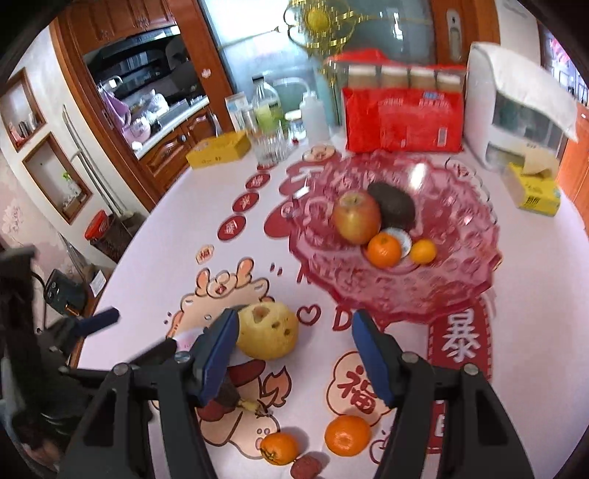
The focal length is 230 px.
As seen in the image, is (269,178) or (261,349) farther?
(269,178)

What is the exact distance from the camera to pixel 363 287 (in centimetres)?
23.6

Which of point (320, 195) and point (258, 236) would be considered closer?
point (320, 195)

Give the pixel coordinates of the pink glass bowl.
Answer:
(459, 265)

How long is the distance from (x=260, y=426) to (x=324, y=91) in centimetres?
74.2

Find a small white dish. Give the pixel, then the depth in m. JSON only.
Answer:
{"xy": [405, 237], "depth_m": 0.296}

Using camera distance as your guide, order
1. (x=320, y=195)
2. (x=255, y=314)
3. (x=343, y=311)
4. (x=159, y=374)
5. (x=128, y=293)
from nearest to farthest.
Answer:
(x=159, y=374)
(x=255, y=314)
(x=343, y=311)
(x=320, y=195)
(x=128, y=293)

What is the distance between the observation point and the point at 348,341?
239 mm

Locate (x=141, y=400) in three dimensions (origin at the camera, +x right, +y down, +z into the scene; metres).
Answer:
(-0.060, 0.057, 0.058)

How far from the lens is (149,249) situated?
1.393 ft

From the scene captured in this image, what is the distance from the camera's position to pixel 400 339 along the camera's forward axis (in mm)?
224

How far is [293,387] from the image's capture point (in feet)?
0.723

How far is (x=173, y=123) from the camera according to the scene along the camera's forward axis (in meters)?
1.208

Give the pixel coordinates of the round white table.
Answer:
[533, 294]

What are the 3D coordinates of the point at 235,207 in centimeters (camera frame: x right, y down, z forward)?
(-11.9, -9.2, 43.0)

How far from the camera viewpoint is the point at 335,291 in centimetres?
20.7

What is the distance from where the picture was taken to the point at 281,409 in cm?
20.7

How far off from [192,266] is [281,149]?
328 mm

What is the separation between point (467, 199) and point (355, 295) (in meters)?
0.226

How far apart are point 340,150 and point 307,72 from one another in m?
0.276
